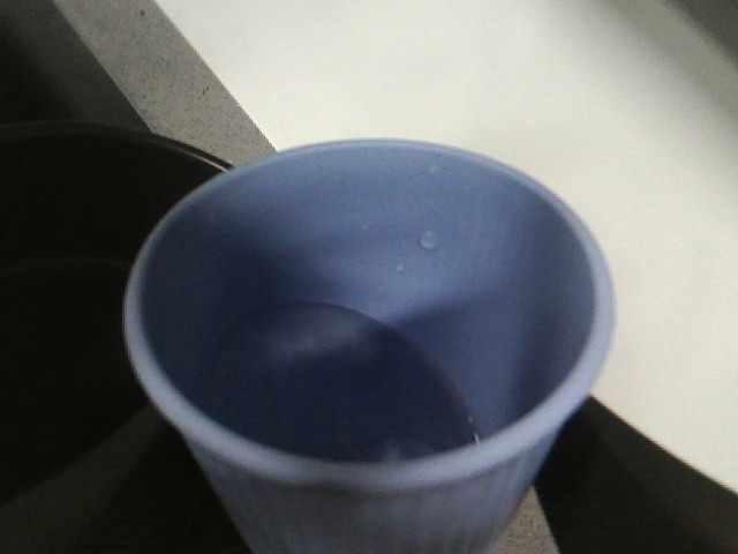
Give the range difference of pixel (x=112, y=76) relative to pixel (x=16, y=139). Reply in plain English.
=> Roughly 23.6cm farther from the camera.
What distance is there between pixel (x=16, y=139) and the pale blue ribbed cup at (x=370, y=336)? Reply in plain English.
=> roughly 16.3cm
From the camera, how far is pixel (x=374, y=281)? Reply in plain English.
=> The depth is 13.9cm.
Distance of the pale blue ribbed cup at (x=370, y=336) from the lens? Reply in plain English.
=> Looks like 14.5cm.
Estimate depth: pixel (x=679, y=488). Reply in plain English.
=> 7.3cm from the camera.
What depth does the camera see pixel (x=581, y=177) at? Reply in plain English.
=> 36.7cm.
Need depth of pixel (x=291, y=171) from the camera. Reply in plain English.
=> It's about 11.5cm away.
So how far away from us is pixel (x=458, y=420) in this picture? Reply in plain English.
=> Roughly 14.0cm.
